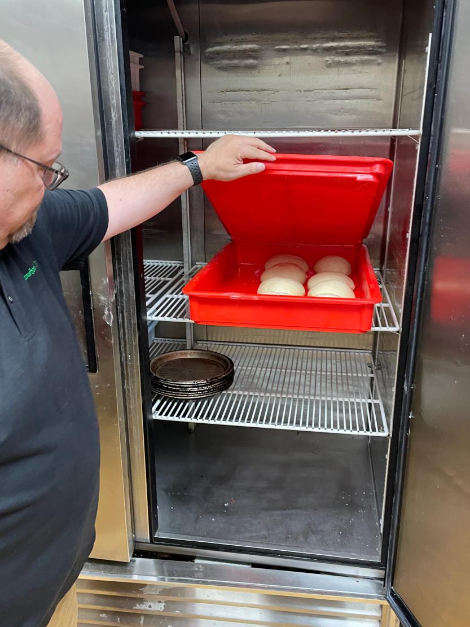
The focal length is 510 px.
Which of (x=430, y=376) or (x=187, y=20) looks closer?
(x=430, y=376)

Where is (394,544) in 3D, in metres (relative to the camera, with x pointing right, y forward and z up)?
(0.41, 1.30, -0.60)

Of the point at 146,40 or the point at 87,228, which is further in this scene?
the point at 146,40

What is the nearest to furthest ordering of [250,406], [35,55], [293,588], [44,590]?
1. [44,590]
2. [35,55]
3. [293,588]
4. [250,406]

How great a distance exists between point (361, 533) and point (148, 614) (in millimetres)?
661

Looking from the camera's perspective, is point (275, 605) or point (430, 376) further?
point (275, 605)

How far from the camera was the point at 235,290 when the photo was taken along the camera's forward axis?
1.46 metres

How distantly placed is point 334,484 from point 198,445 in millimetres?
536

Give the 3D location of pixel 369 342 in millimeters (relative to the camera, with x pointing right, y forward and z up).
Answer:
(517, 1937, -111)

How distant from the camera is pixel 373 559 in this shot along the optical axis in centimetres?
138

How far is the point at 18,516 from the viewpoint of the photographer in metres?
0.85

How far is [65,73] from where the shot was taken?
110cm

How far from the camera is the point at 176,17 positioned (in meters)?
1.57

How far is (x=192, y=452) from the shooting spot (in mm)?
1911

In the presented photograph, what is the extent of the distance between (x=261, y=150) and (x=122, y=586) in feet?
4.08

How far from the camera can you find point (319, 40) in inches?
65.0

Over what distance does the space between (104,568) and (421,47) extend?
5.23ft

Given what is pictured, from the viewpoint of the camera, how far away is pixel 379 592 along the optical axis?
1.32m

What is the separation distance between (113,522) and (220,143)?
41.3 inches

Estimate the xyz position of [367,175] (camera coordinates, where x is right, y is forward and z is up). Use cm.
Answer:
(31, 119, 32)

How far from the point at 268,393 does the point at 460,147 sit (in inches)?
39.1

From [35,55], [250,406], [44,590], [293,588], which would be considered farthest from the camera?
[250,406]

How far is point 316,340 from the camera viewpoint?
1.98 m
